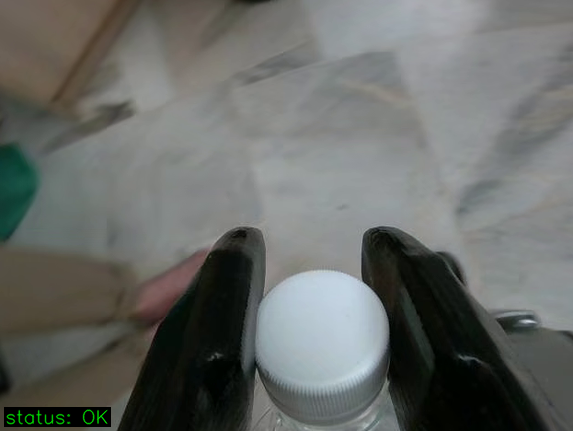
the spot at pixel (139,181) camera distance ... 84.4 centimetres
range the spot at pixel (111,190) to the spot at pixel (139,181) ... 7.7 centimetres
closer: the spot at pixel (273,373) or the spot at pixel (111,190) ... the spot at pixel (273,373)
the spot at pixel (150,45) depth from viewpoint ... 87.2 centimetres
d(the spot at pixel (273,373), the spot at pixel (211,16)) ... 92.6 centimetres
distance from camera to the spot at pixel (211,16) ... 83.9 centimetres
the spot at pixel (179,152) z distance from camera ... 82.6 centimetres
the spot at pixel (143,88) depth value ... 86.6 centimetres
